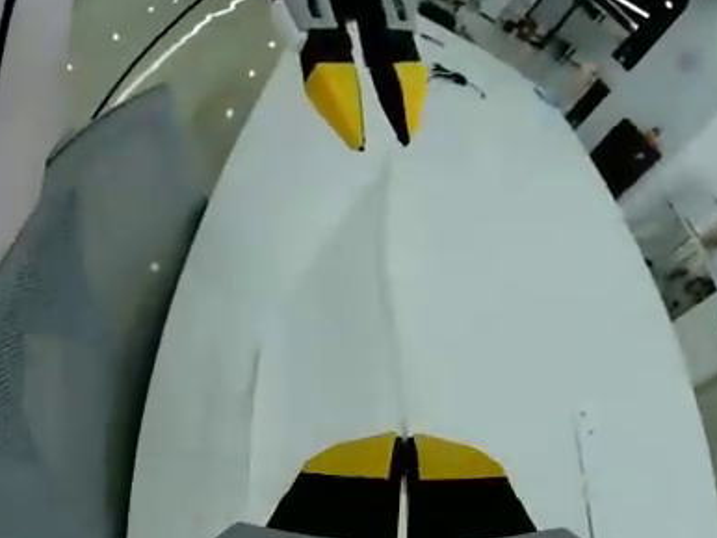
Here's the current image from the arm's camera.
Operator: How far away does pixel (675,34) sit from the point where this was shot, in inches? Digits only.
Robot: 76.7
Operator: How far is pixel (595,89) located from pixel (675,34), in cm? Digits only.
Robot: 97.1
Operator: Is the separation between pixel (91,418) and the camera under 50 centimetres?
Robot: Yes
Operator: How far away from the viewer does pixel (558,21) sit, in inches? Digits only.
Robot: 174.8
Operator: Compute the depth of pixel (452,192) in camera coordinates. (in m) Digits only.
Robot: 0.708
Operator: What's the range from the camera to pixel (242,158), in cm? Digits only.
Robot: 52.6
